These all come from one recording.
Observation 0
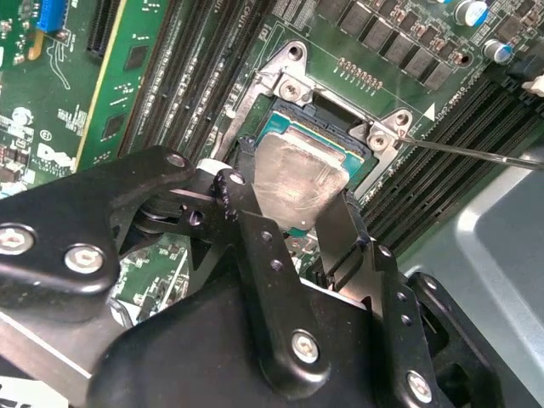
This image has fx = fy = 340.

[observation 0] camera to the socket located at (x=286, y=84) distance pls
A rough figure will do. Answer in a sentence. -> I'd estimate 13 centimeters.
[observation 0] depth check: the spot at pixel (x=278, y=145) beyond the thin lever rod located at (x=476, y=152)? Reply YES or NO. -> YES
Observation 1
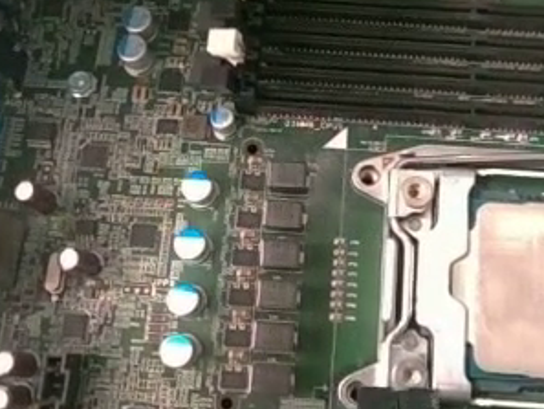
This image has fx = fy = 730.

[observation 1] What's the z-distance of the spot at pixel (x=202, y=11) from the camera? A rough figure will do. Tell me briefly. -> 20 centimeters.
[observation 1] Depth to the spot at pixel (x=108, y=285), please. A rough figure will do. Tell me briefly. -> 20 centimeters, roughly.
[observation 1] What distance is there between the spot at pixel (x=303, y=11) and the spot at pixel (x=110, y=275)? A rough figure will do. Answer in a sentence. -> It's about 9 centimeters.
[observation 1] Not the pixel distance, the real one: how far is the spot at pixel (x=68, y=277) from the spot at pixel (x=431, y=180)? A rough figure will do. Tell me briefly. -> Somewhere around 10 centimeters.
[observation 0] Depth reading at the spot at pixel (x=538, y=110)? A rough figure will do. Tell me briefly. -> About 14 centimeters.
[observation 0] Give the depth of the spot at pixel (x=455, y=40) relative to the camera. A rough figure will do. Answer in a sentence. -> It's about 13 centimeters away.
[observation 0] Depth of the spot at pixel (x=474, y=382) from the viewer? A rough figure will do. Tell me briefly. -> Somewhere near 9 centimeters.
